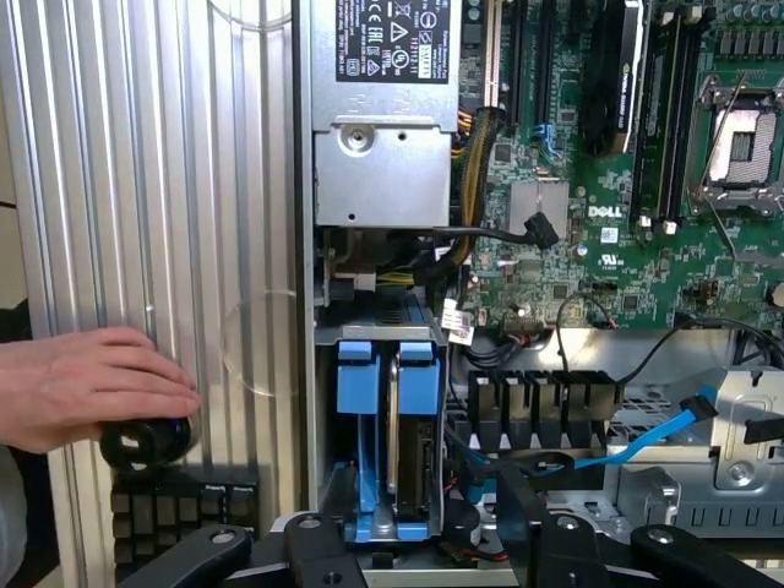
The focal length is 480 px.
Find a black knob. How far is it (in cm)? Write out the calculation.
Location: (148, 442)
Opposite edges: (100, 448), (194, 441)
Size in pixels = sqrt((194 - 100)**2 + (448 - 441)**2) = 94 px
Actual size ~ 7.2 cm
Depth = focal length * actual size / size in pixels = 480 * 7.2 / 94 = 36.8 cm
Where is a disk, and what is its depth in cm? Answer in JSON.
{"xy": [410, 457], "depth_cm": 26.7}
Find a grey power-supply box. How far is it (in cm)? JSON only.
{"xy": [381, 123], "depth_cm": 21.9}
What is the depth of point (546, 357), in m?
0.41
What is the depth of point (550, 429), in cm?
32.4
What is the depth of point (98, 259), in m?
0.40
